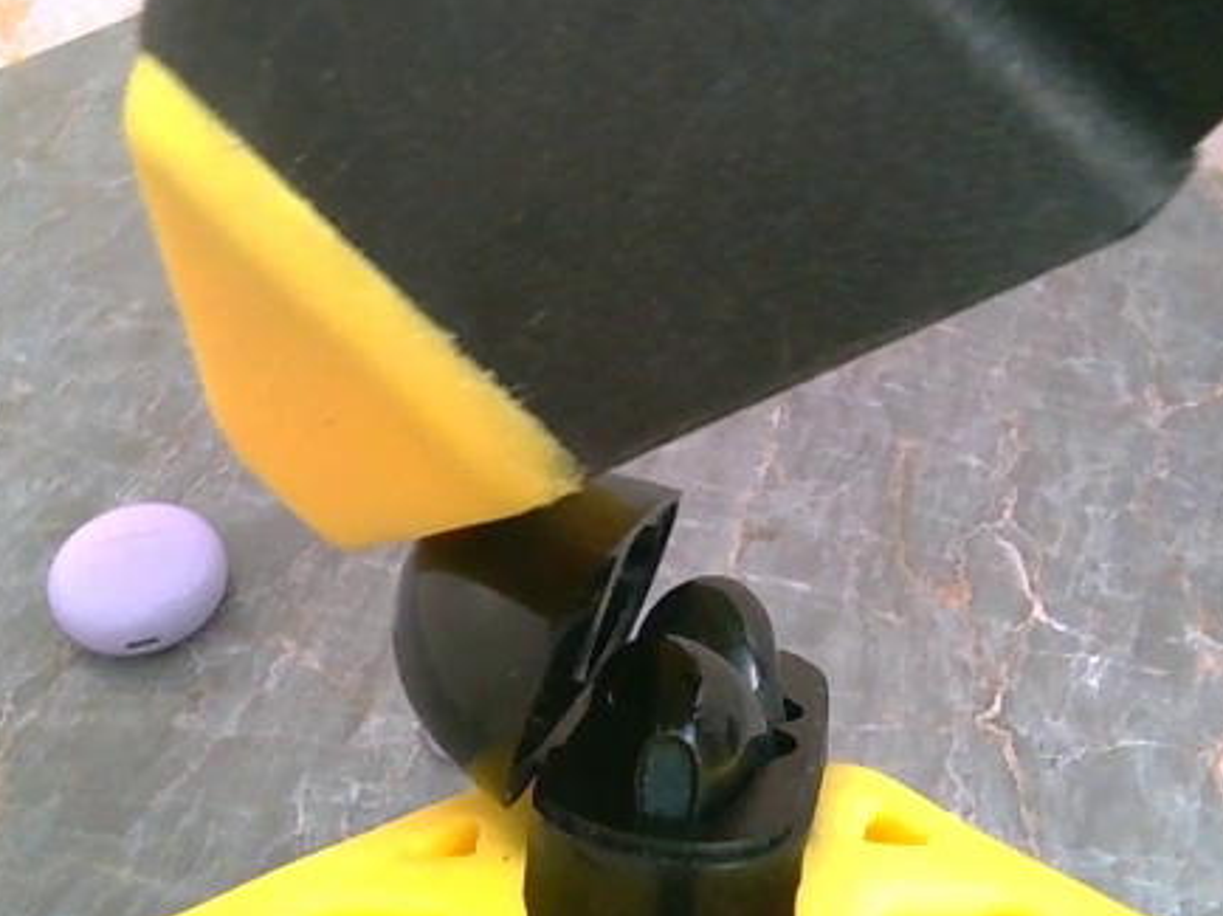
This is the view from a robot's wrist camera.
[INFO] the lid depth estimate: 2.8 inches
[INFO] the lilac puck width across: 1.9 inches
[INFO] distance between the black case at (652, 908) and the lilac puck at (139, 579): 11.2 inches
